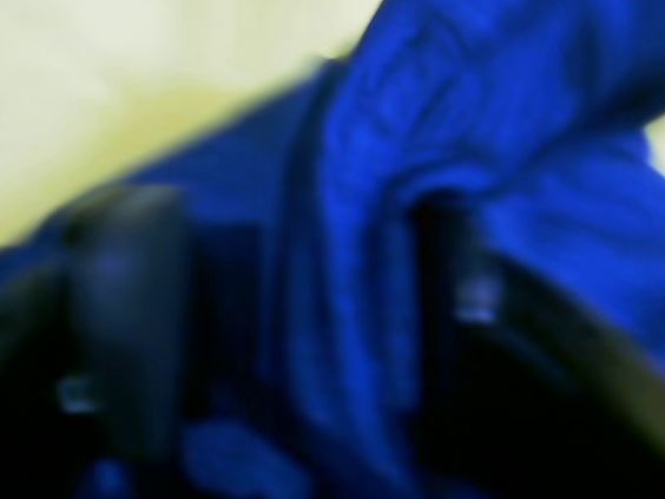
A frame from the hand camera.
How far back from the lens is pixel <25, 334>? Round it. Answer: 0.08 metres
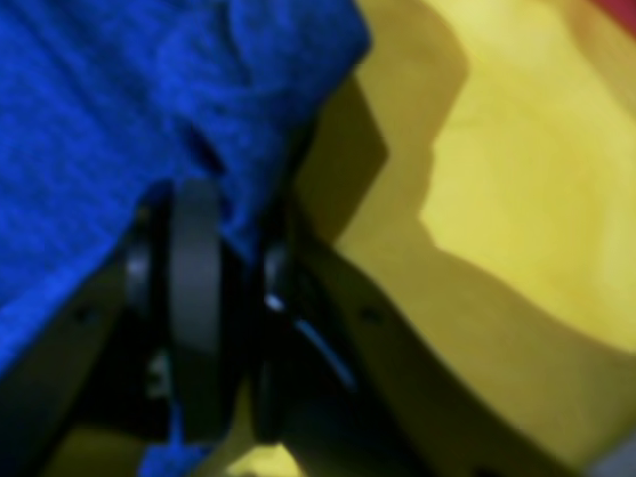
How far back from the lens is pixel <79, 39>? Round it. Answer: 0.14 metres
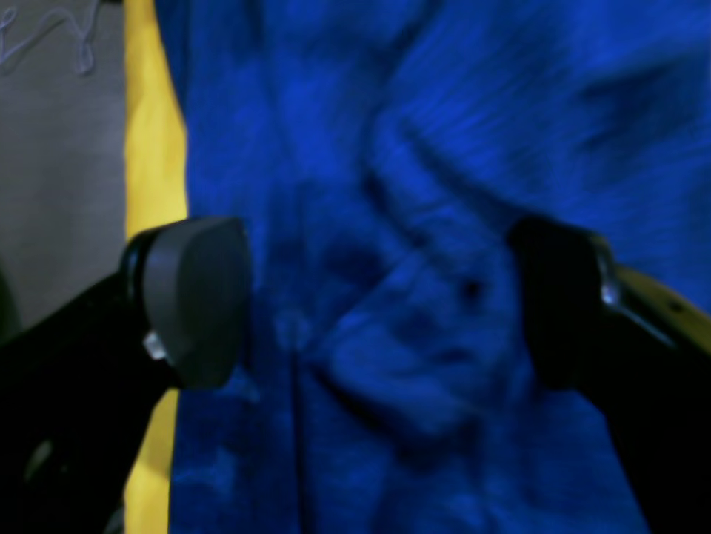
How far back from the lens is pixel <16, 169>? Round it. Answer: 1.12 metres
